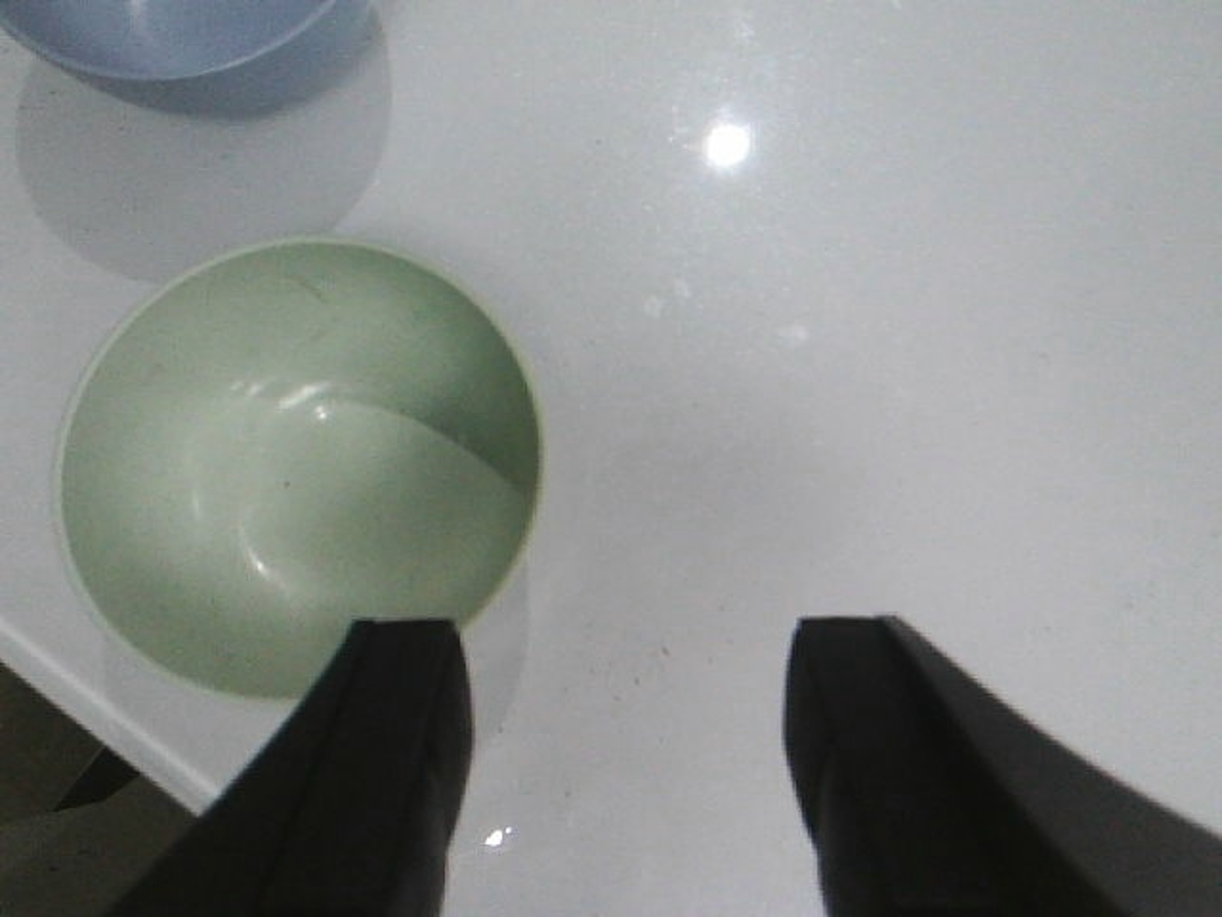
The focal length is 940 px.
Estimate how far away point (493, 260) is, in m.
0.334
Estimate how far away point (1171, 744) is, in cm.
29.7
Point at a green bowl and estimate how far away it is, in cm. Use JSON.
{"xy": [298, 457], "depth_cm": 29.5}
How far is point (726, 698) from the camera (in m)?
0.299
